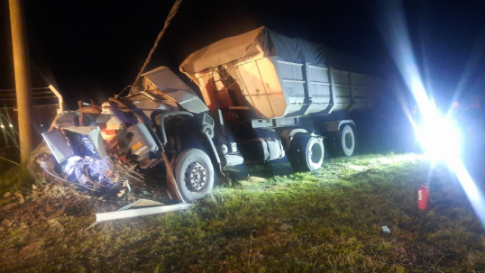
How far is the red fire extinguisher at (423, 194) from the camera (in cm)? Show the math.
Edges: (423, 183), (423, 209)
True span ≈ 37.4 cm
Span in pixels = 209 − 183 = 26 px
Focal length ≈ 330 px
Distance from the camera = focal length × true span / span in pixels = 330 × 37.4 / 26 = 474.7 cm
